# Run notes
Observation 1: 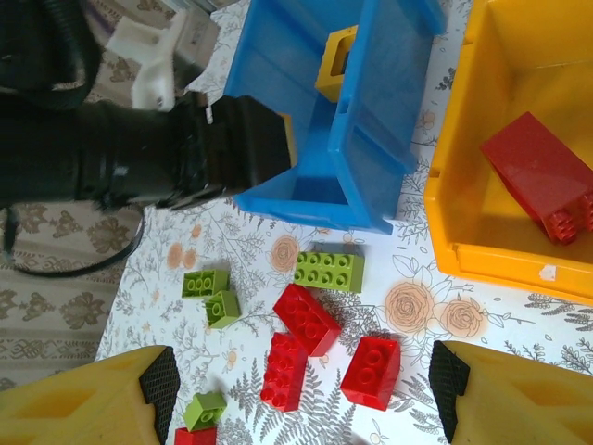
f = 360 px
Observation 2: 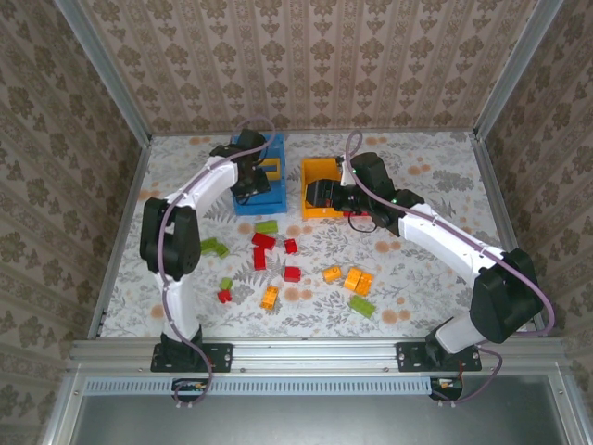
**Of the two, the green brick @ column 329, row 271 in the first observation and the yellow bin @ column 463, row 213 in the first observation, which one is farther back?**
the green brick

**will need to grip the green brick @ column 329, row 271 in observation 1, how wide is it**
31 mm

